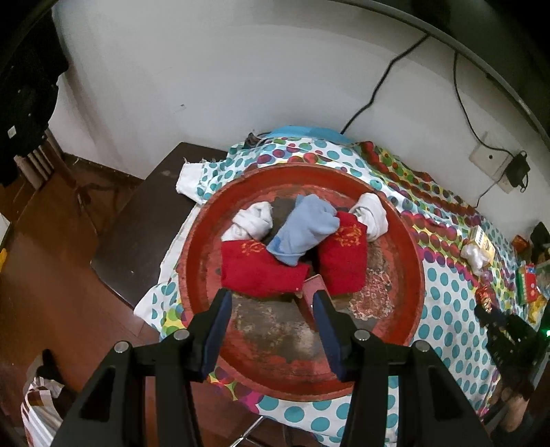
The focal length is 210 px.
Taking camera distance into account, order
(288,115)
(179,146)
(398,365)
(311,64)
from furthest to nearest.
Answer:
1. (179,146)
2. (288,115)
3. (311,64)
4. (398,365)

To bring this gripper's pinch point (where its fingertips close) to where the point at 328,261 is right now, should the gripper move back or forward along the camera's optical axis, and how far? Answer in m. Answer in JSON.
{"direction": "forward", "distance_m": 0.109}

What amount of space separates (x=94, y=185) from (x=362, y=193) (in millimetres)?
1419

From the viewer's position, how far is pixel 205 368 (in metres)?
0.065

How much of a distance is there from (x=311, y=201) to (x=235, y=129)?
1.333 ft

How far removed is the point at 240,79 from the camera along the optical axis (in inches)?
14.76

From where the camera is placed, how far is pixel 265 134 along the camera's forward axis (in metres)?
0.450

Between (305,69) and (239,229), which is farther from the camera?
(305,69)

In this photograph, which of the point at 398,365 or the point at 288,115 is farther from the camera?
the point at 288,115

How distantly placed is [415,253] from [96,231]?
1366mm

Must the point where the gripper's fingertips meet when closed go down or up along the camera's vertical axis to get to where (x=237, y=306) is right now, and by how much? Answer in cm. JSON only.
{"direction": "down", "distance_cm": 5.1}

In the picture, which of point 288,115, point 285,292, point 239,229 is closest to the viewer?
point 285,292

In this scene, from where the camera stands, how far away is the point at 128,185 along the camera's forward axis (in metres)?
1.092

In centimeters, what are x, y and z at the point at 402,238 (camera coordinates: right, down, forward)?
(20.2, 0.2, 28.0)

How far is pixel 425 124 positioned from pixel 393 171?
131mm

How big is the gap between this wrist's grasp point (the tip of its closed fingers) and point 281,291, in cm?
8.5

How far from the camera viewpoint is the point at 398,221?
0.281 m

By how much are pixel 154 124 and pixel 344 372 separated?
32.79 inches

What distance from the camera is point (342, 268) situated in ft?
0.760

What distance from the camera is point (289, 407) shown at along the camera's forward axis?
191 mm

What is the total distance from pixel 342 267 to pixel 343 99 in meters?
0.332

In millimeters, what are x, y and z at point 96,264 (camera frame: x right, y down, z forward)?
(-453, 72, 404)

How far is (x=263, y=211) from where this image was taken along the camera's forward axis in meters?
0.275

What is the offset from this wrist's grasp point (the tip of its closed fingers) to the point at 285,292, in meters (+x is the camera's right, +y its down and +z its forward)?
(0.015, 0.022, 0.082)

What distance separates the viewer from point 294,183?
1.125 ft

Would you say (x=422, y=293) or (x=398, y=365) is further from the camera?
(x=422, y=293)

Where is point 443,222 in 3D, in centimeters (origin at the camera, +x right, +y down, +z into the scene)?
(34.8, -2.9, 31.9)
